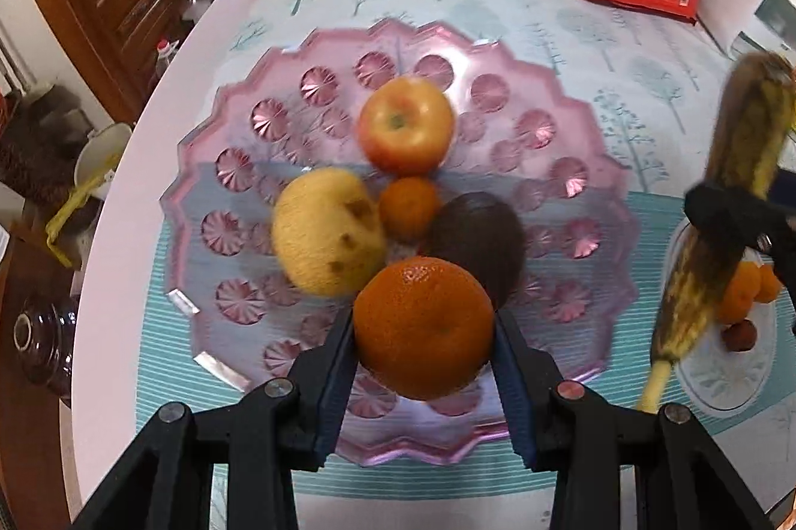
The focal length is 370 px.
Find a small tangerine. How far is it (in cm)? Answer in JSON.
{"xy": [409, 207], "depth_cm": 21.7}
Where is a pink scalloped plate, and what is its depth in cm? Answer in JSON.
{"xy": [541, 131], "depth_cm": 24.2}
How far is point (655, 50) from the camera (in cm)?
39.5
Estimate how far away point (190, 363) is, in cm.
19.8
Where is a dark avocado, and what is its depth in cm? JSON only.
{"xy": [480, 240], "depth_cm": 18.9}
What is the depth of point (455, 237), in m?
0.19
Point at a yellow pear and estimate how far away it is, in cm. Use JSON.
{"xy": [328, 230], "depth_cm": 17.5}
